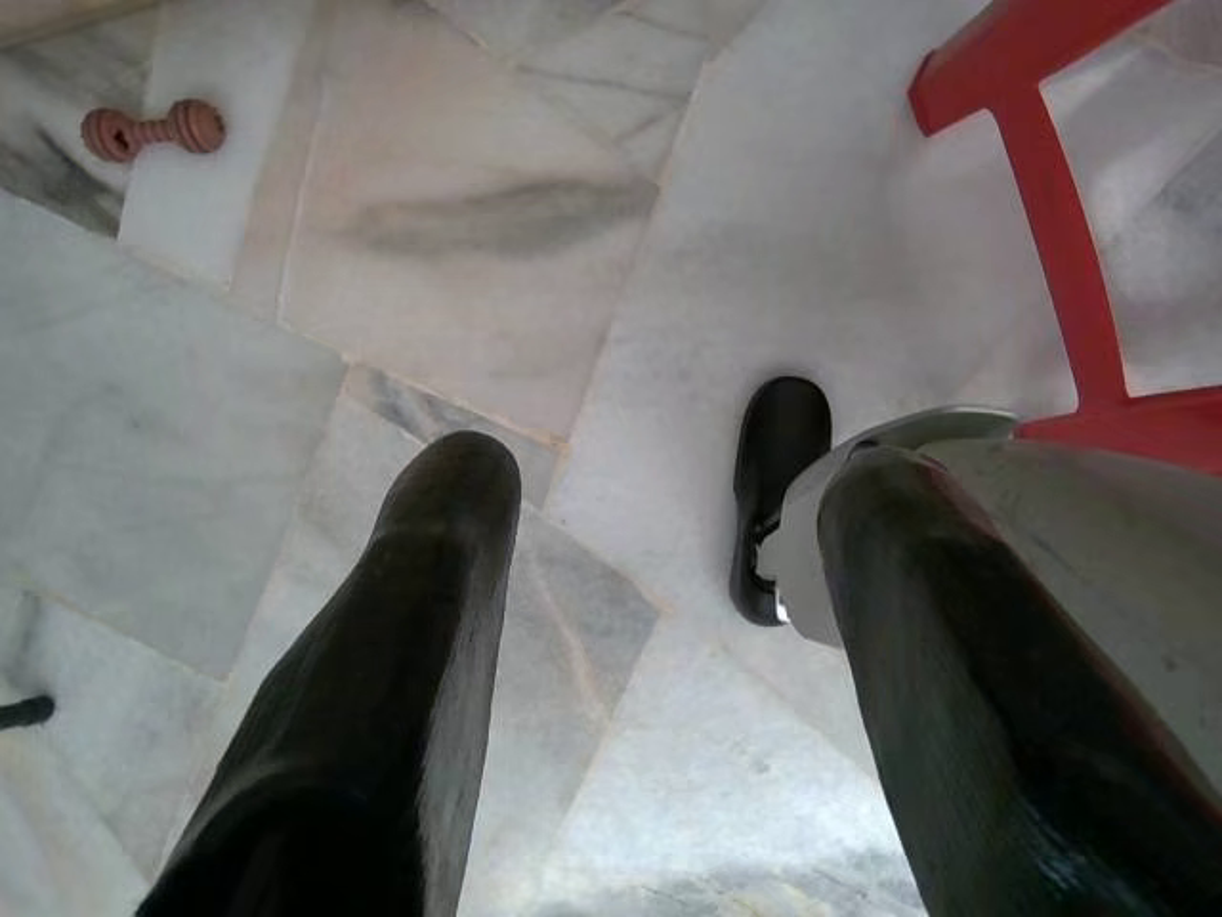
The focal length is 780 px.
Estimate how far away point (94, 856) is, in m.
0.736
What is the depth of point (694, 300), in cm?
62.2
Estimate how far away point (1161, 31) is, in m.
0.571
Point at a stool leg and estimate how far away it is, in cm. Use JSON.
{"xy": [1041, 172], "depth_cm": 47.6}
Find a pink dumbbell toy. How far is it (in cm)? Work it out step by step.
Location: (153, 128)
Opposite edges: (83, 138), (224, 125)
Span in the image = √((224 - 83)² + (138 - 125)²) = 142 px
Actual span ≈ 11.9 cm
Distance = focal length · actual span / span in the image = 780 · 11.9 / 142 = 65.4 cm
